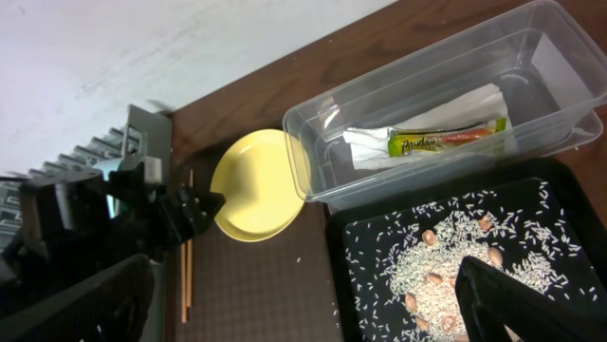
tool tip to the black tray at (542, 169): 37 centimeters
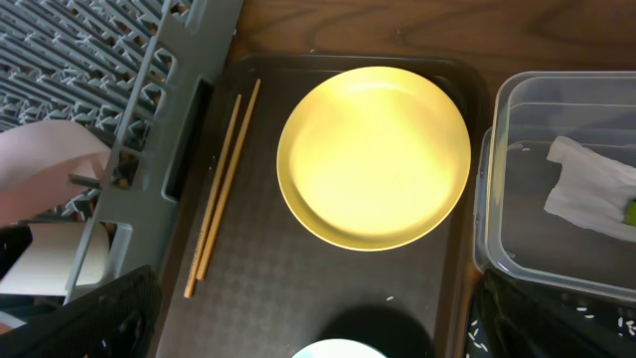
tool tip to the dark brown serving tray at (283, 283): 24 centimeters
